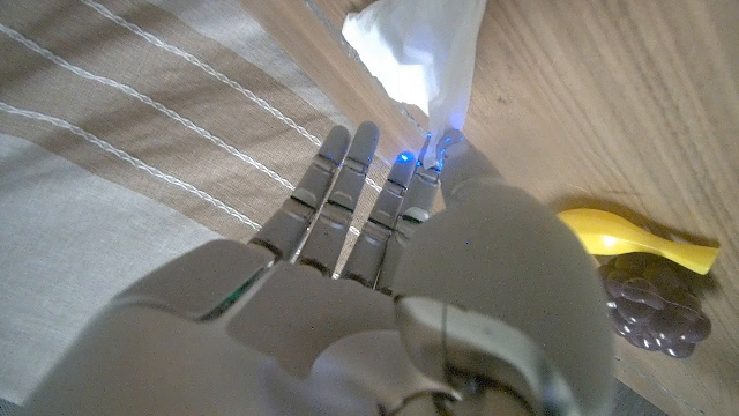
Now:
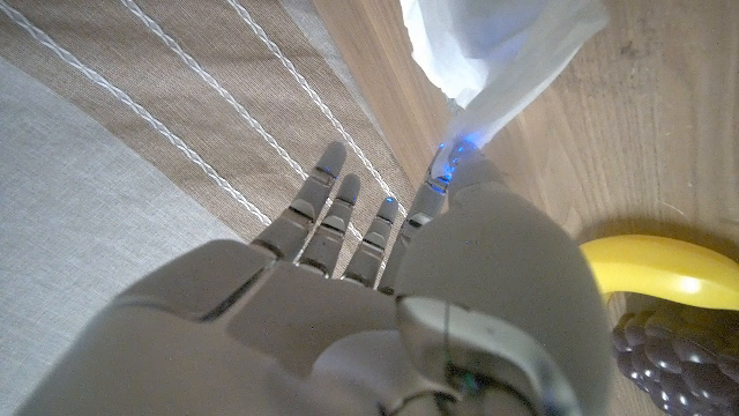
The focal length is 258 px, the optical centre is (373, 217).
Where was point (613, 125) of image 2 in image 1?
[521, 141]
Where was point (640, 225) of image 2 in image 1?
[573, 204]
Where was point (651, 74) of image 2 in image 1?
[522, 111]
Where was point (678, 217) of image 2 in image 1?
[587, 194]
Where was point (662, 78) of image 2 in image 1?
[528, 113]
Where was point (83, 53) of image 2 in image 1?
[162, 165]
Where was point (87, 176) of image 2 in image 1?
[174, 251]
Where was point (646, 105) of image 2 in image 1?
[530, 128]
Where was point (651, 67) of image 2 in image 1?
[520, 108]
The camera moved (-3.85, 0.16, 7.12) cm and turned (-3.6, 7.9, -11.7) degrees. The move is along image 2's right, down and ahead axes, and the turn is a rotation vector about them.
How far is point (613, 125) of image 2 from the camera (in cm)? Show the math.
Match in image 1: (521, 141)
Lens distortion: small
Corrected for the turn = (521, 141) rotated by (3.6, -7.9, 11.7) degrees = (492, 156)
Shift in x = 492 - 613 = -121 px
Pixels from centre = 492 - 373 = 119 px
Depth = (focal length * move right - pixels from centre * move ahead) / shift = (258 * (-3.85) - 119 * 7.12) / (-121) = (-993.3 - 847.28) / (-121) = -1840.58 / (-121) = 15.2 cm
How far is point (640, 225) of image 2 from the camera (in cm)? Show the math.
Match in image 1: (573, 204)
Lens distortion: small
Corrected for the turn = (573, 204) rotated by (3.6, -7.9, 11.7) degrees = (522, 224)
Shift in x = 522 - 640 = -118 px
Pixels from centre = 522 - 373 = 149 px
Depth = (focal length * move right - pixels from centre * move ahead) / shift = (258 * (-3.85) - 149 * 7.12) / (-118) = (-993.3 - 1060.88) / (-118) = -2054.18 / (-118) = 17.4 cm
